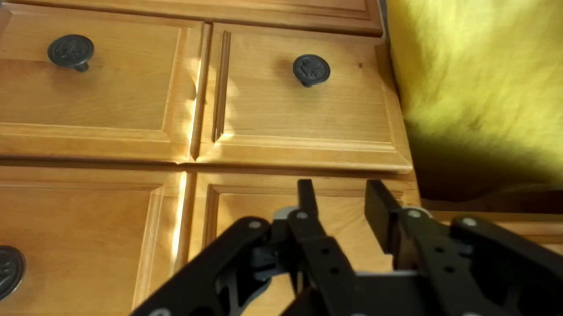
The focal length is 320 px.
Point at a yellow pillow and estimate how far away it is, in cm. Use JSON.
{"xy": [479, 101], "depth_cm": 26.3}
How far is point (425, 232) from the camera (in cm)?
10.9
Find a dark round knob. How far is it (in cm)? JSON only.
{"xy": [311, 67], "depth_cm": 26.1}
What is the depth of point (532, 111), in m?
0.264
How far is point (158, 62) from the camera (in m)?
0.268
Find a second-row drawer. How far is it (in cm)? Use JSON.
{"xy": [303, 113], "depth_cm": 26.5}
